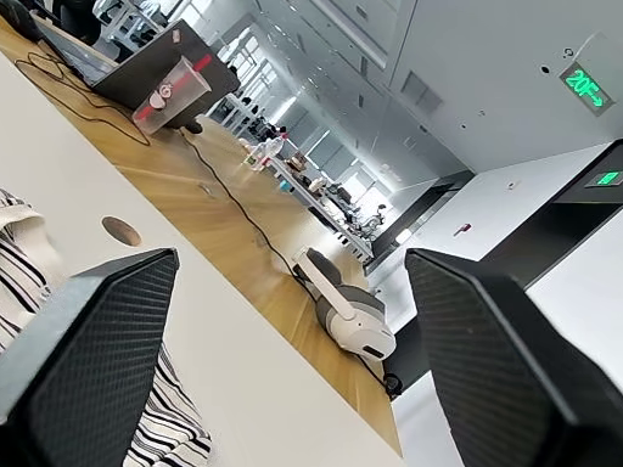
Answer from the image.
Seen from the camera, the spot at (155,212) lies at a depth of 51 cm.
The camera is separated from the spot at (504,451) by 6 cm.
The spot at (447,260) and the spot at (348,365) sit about 61 cm from each other.
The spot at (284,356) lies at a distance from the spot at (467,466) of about 43 cm.
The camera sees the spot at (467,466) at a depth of 7 cm.
